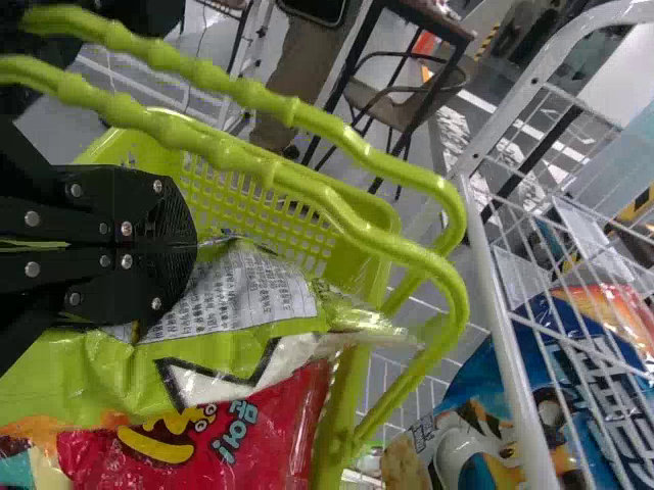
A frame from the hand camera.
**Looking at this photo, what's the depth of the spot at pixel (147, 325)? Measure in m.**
0.147 m

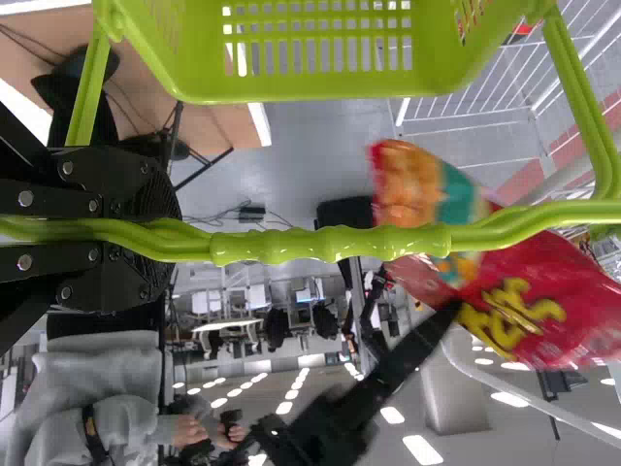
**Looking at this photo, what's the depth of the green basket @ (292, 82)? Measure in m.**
0.319 m

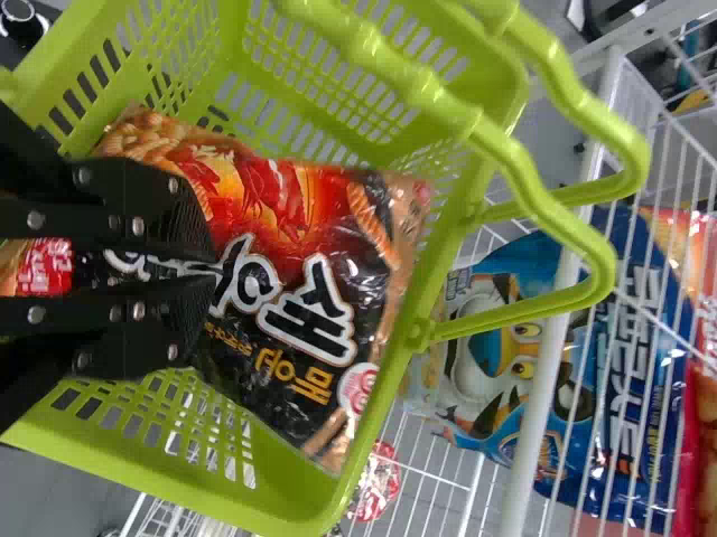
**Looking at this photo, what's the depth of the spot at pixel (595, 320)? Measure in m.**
0.387 m

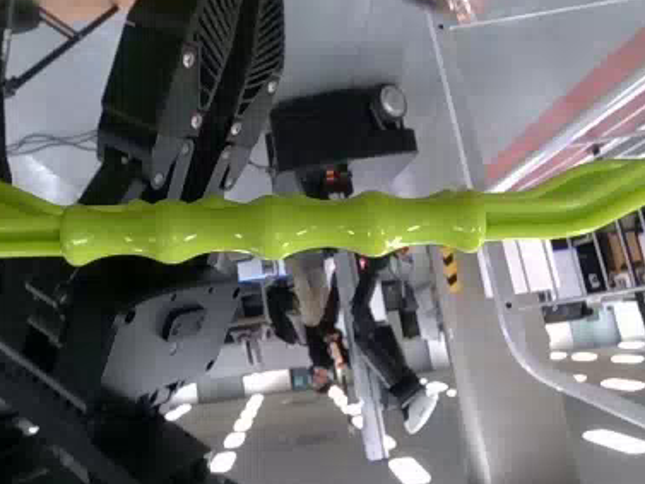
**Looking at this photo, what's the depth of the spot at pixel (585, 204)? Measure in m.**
0.161 m

